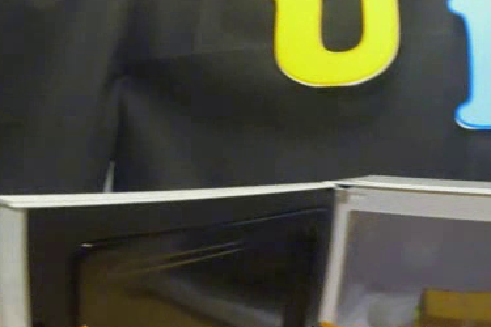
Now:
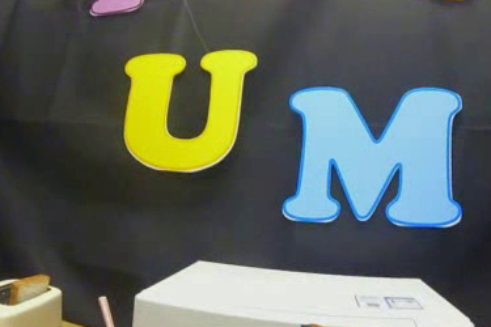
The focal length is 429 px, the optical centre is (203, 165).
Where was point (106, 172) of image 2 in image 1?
[256, 99]
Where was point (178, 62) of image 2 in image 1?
out of view
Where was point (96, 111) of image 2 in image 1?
[242, 39]
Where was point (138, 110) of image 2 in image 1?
[288, 29]
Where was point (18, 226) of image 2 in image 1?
[166, 164]
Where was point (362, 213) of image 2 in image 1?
out of view
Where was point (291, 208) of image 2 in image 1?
[466, 115]
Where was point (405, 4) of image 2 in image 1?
out of view
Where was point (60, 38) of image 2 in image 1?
out of view
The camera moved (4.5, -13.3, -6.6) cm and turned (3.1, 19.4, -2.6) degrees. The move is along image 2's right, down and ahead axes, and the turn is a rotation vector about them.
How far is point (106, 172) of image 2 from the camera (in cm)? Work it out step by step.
Match in image 1: (256, 99)
Lens distortion: too large to triangulate
Estimated depth ≈ 94.1 cm
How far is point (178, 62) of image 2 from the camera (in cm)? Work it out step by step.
Match in image 1: out of view, so can't triangulate
Estimated depth ≈ 93.3 cm
